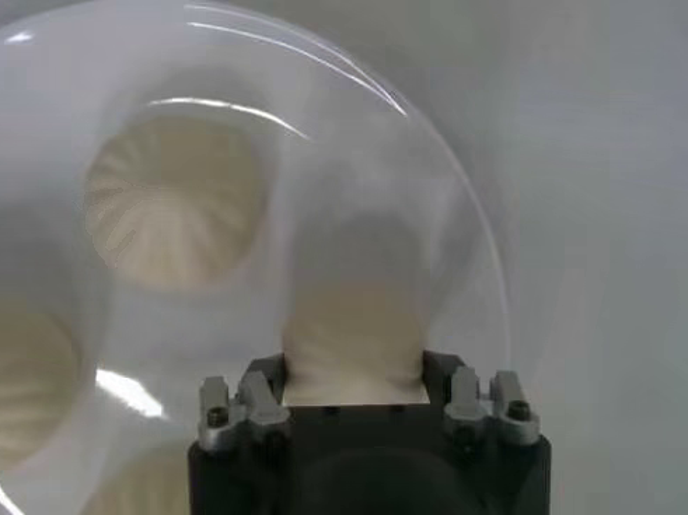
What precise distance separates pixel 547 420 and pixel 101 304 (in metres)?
0.252

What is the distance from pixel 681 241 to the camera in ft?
0.924

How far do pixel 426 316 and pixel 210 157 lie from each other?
0.137 metres

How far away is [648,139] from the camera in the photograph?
0.280m

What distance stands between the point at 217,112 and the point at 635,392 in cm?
28.8

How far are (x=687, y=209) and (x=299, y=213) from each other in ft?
0.784

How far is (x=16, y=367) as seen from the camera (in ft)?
0.604

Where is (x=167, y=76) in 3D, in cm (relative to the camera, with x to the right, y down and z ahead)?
(-8.5, -8.7, 22.2)

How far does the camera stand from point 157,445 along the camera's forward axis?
229 millimetres

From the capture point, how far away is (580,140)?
0.898 feet

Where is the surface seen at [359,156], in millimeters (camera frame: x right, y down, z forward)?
(8, -53, 240)

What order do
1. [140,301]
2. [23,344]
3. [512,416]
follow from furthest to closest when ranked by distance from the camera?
[140,301] > [23,344] > [512,416]

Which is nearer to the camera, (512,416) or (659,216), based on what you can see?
(512,416)

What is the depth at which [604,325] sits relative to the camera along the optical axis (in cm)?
27.3

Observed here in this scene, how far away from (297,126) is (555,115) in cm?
15.3

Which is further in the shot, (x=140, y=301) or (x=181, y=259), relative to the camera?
(x=140, y=301)

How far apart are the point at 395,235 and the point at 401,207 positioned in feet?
0.049

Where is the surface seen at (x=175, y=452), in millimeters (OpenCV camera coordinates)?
(-84, 97, 226)

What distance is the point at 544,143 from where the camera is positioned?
10.63 inches

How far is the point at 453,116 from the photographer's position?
0.262m

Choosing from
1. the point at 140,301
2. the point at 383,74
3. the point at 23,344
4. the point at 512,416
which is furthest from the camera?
the point at 383,74

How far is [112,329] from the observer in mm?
227

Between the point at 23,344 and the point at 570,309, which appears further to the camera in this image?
the point at 570,309
